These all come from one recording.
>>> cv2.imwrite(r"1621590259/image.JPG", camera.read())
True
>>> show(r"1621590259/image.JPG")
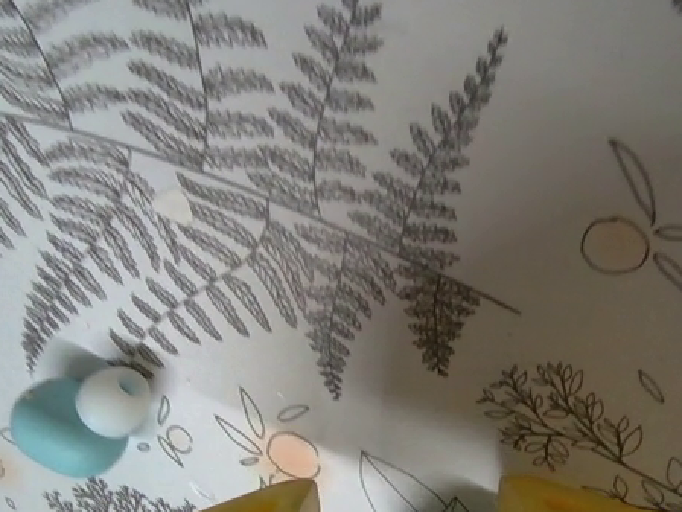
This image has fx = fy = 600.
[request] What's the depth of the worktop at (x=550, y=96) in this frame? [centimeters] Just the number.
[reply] 7.3
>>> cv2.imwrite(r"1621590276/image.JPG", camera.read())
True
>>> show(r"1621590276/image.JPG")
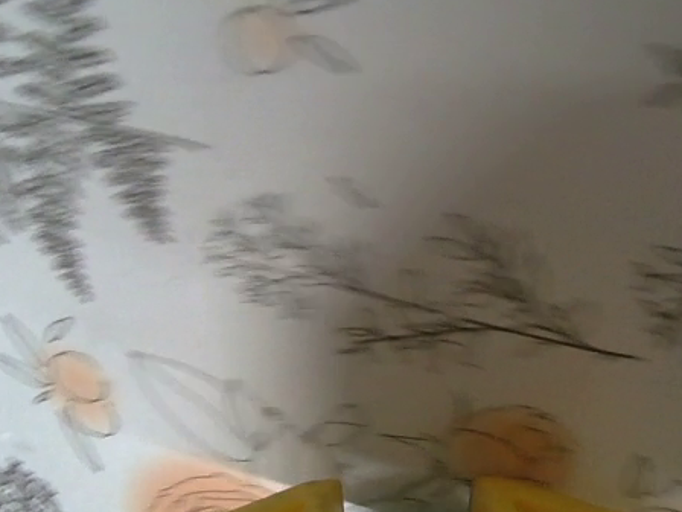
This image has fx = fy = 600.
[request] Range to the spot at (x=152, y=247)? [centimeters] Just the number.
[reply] 9.1
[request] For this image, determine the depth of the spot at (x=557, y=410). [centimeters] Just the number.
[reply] 7.9
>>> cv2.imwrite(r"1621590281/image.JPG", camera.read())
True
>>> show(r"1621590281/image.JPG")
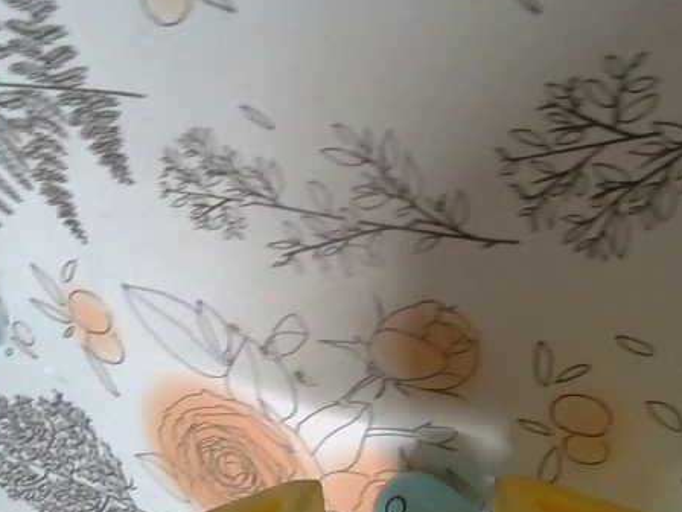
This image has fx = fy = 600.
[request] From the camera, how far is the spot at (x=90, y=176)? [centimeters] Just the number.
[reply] 11.2
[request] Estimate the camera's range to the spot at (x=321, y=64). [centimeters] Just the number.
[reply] 8.4
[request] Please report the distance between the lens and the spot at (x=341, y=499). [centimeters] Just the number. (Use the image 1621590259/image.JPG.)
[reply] 10.7
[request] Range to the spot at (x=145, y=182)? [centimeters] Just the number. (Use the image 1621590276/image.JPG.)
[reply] 8.7
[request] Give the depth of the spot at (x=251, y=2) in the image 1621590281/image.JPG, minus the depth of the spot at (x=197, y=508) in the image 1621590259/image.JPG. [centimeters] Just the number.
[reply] -3.8
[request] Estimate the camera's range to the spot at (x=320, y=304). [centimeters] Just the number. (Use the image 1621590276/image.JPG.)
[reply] 8.5
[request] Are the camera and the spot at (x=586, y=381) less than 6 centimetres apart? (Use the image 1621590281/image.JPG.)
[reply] no
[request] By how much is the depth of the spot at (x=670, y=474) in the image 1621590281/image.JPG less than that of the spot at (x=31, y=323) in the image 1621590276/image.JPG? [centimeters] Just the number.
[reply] 2.1
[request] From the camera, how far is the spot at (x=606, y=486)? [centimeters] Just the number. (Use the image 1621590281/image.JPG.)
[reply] 8.9
